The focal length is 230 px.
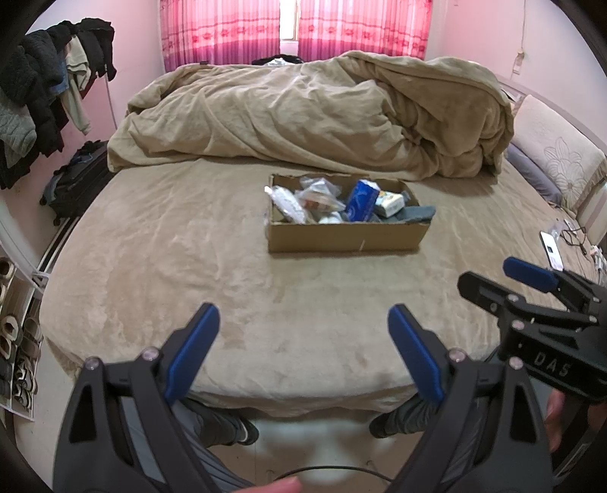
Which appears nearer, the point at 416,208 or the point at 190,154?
the point at 416,208

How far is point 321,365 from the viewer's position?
0.26 m

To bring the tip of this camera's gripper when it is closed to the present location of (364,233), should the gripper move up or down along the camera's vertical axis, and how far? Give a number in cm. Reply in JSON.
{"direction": "up", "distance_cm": 5.3}

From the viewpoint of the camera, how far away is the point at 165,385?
0.06m

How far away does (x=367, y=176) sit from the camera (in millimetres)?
401

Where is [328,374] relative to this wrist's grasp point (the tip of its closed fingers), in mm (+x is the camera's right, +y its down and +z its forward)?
(34, 127, 129)

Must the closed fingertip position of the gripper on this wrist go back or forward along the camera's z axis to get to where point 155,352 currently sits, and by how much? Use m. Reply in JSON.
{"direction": "back", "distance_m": 0.056}

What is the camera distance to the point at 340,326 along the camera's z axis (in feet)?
0.96

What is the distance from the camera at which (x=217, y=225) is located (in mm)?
393

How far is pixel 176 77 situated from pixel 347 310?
81.7cm

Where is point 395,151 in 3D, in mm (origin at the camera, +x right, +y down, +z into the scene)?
(233, -233, 508)

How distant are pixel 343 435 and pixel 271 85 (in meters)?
1.07

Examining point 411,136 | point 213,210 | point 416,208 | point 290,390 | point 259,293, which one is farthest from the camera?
point 411,136

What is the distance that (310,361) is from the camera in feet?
0.87

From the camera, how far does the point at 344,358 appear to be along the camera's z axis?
0.27m

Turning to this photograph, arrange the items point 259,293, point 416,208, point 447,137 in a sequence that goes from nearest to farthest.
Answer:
1. point 259,293
2. point 416,208
3. point 447,137

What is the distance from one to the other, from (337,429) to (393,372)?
49.4 centimetres

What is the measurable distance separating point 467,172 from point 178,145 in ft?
2.87

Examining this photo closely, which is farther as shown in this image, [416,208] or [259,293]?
[416,208]

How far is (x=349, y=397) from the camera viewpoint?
26.8cm

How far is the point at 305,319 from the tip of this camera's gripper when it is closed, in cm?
17.7

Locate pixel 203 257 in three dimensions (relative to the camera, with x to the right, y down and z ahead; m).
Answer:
(-0.155, 0.019, 0.344)

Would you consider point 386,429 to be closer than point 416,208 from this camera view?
No

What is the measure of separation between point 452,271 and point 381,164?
1.022 feet

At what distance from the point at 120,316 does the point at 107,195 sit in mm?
394

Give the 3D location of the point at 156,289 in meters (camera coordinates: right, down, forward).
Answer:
(-0.222, 0.067, 0.302)

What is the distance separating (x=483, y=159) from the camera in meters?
0.63
